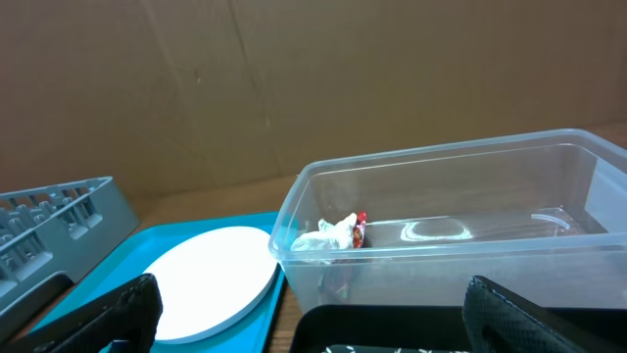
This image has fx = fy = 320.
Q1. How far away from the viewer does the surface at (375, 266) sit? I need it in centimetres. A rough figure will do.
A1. 24 cm

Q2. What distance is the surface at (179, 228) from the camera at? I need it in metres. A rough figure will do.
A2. 0.53 m

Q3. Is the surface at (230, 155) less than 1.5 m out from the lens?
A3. Yes

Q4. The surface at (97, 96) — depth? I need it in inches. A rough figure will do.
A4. 24 in

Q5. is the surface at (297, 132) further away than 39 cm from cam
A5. Yes

